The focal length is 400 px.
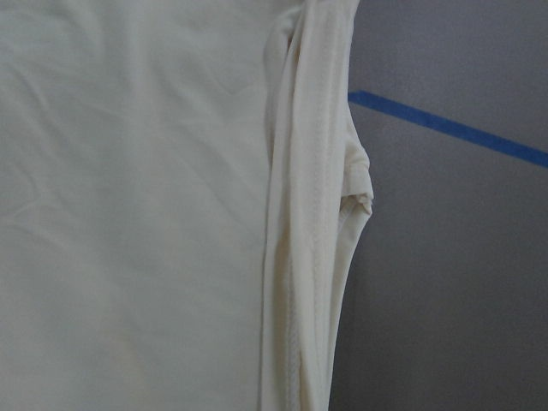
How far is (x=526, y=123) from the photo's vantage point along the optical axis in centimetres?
25.5

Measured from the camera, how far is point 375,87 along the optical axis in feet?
0.814

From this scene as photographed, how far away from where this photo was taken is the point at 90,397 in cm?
18.9

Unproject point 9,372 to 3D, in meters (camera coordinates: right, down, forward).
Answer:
(-0.126, 0.080, 0.186)

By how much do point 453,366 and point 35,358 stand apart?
214 millimetres

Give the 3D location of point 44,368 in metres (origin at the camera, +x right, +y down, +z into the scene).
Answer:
(-0.110, 0.079, 0.189)

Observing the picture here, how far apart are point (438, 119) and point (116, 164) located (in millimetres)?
194

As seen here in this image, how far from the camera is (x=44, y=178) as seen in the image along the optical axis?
0.211 meters

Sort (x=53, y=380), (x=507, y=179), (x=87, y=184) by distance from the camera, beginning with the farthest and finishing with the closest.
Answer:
(x=507, y=179) → (x=87, y=184) → (x=53, y=380)

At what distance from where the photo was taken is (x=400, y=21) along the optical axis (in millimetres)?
262

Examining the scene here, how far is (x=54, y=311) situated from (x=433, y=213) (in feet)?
0.694

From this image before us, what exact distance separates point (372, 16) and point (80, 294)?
0.242 meters

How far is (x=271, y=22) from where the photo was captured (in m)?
0.233

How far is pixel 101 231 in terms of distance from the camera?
207 millimetres

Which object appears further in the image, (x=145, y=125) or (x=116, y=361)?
(x=145, y=125)

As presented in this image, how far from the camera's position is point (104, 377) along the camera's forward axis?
19.2 cm

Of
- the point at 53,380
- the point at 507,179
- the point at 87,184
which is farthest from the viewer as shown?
the point at 507,179

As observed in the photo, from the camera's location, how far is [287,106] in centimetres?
22.7

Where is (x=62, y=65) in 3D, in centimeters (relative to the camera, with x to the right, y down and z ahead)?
(-12.1, -7.9, 22.5)

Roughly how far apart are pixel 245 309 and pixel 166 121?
113mm

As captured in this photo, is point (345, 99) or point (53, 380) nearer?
point (53, 380)

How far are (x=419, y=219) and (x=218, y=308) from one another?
0.125 metres

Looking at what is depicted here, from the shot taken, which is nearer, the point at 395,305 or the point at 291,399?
the point at 291,399
